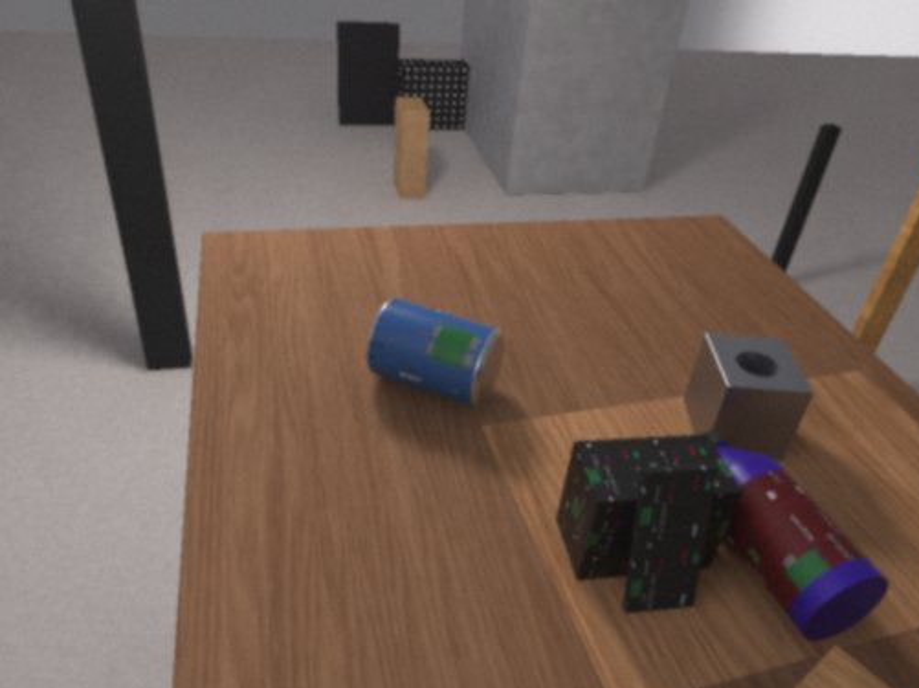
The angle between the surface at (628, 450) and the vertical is 90°.
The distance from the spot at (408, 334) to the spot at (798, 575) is 355 mm.
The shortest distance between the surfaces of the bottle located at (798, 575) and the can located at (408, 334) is 181 mm.
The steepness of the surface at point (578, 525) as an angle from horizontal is 90°.
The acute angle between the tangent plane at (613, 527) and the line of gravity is 0°.
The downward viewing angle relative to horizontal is 36°.
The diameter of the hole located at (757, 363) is 36 mm.
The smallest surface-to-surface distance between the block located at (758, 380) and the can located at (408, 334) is 178 mm.
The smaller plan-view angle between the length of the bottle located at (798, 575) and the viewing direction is 23°.
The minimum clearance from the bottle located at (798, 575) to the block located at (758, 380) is 16 mm.
